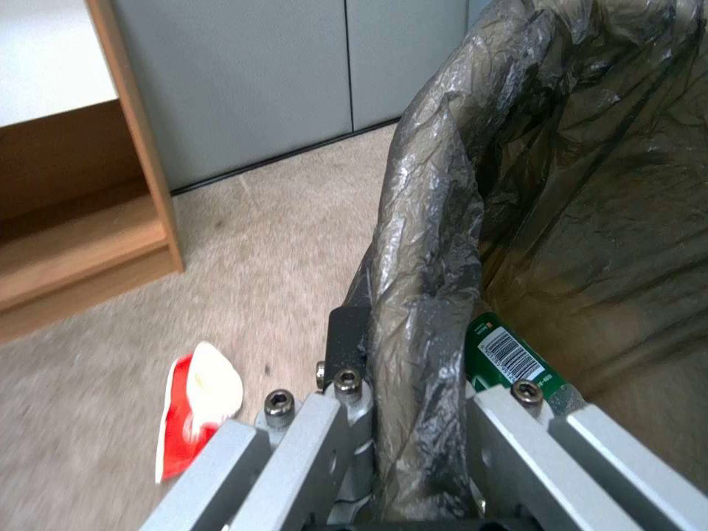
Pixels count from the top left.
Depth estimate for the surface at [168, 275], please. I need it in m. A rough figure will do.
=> 0.71 m.
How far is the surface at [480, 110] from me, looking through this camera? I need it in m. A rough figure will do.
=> 0.12 m.
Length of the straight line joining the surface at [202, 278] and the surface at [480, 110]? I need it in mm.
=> 668 mm.
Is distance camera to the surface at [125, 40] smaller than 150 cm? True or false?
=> True.
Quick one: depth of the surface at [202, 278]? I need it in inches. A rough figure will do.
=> 27 in.
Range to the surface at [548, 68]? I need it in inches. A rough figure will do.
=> 6 in.
